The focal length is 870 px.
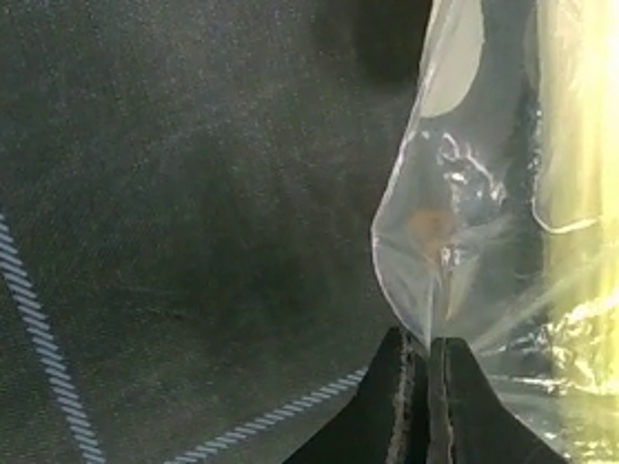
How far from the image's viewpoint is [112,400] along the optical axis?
0.527 feet

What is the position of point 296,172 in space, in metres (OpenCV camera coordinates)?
(-0.002, -0.011, 0.162)

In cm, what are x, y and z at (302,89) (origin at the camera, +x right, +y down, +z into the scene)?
(-0.1, -2.5, 15.7)

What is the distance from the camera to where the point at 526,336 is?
18.2 centimetres

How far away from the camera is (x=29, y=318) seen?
151mm

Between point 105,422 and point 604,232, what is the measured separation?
0.106m

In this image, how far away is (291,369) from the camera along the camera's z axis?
0.174m

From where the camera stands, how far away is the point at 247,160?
157 mm

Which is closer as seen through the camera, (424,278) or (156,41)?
(156,41)

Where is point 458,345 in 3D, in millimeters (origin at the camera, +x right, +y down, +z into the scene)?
(23, 17, 133)

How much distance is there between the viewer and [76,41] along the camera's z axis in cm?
14.0

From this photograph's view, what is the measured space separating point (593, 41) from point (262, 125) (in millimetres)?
67

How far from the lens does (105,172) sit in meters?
0.148

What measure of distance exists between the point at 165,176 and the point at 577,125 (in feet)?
0.269

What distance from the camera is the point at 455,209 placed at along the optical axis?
0.177m

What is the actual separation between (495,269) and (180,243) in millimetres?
66

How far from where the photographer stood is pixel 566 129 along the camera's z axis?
17.3 centimetres

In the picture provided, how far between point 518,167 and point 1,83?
97mm

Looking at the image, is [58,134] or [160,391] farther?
[160,391]

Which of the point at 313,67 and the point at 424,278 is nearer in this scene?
the point at 313,67
